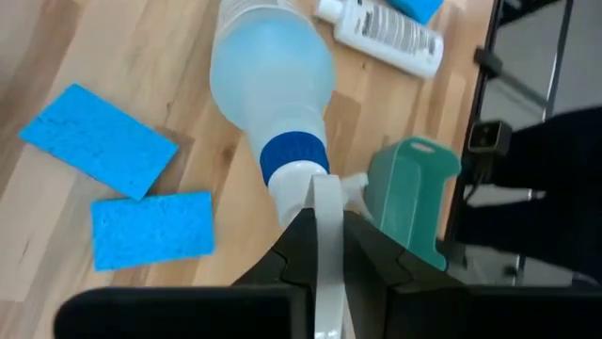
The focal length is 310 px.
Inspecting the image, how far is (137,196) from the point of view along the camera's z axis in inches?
10.73

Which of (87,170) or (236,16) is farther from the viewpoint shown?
(87,170)

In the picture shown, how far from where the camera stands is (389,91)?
413 millimetres

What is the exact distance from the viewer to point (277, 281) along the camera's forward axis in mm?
59

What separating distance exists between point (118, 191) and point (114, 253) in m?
0.058

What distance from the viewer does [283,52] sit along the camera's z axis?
0.594 ft

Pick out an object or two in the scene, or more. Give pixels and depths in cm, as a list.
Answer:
- blue collar (291, 155): 13.6 cm

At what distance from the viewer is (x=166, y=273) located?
302 millimetres

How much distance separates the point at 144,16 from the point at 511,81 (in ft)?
6.630

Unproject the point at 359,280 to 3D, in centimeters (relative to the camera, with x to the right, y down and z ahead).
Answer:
(1.4, 2.7, 7.5)

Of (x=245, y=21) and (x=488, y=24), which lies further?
(x=488, y=24)

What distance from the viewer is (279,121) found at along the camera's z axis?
0.502 ft

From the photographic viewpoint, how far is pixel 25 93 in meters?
0.265

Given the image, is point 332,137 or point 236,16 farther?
point 332,137

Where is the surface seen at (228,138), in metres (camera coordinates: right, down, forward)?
(-0.081, -0.036, 0.330)

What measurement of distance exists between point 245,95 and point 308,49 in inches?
1.93

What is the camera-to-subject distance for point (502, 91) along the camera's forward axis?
1710 millimetres
